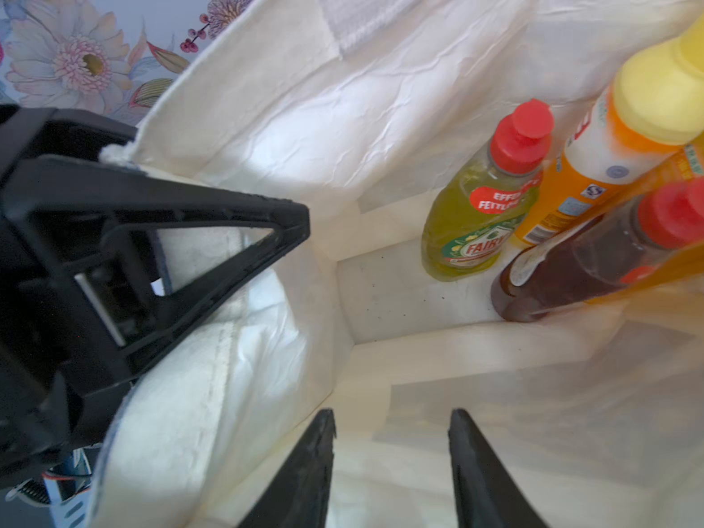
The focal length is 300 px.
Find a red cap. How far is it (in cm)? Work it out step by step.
Pixel: (522, 137)
Opposite edges: (499, 124), (549, 149)
Apparent size = √((549 − 499)² + (149 − 124)²) = 56 px
True size ≈ 2.9 cm
Distance from the camera = focal length × true size / apparent size = 300 × 2.9 / 56 = 15.5 cm
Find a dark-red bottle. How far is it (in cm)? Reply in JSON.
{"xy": [581, 266], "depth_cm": 18.9}
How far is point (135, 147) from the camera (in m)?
0.092
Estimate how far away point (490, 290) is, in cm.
32.3
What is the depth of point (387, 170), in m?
0.170
